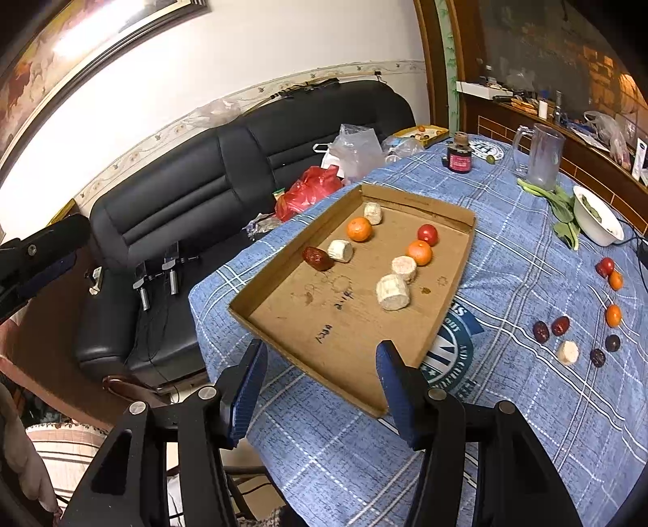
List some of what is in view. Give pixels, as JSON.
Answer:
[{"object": "blue tabletop", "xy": [540, 399]}]

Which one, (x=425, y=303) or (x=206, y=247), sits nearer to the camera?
(x=425, y=303)

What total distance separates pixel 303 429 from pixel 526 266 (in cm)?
35.6

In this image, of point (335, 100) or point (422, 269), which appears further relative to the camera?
point (335, 100)

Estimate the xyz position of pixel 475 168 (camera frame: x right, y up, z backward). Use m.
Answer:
(0.358, 0.258, -0.450)

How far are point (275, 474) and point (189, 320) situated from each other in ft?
2.456

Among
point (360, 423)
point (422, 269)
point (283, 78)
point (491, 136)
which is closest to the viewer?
point (360, 423)

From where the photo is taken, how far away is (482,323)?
239 mm

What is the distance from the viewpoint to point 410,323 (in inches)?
10.13

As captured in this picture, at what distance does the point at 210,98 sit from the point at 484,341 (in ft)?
4.624

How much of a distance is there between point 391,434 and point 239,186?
1.089 m

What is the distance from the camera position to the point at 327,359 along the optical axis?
24.9 centimetres

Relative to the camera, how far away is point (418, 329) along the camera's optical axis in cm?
25.1

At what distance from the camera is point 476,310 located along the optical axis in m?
0.252

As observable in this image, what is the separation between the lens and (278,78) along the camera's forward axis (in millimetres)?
974

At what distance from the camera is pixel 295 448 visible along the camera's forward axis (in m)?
0.192

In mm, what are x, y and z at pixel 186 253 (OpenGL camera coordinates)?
(-576, 113, -962)

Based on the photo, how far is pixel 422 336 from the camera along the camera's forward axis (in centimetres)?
24.5
